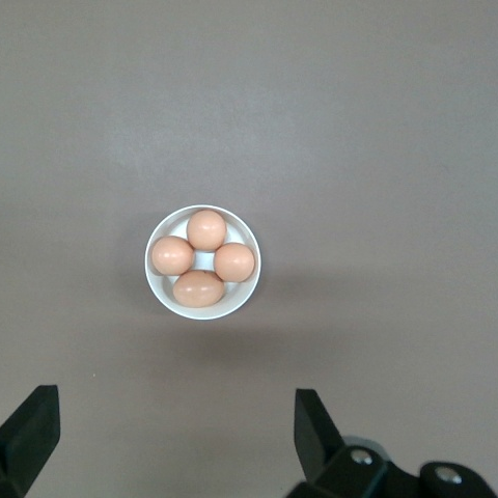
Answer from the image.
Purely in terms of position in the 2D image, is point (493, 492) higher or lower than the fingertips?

Lower.

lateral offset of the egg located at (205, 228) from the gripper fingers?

0.012m right.

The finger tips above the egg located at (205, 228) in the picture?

No.

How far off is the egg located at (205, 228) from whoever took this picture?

0.404m.

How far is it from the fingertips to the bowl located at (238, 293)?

0.269m.

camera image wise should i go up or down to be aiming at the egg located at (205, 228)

Up.

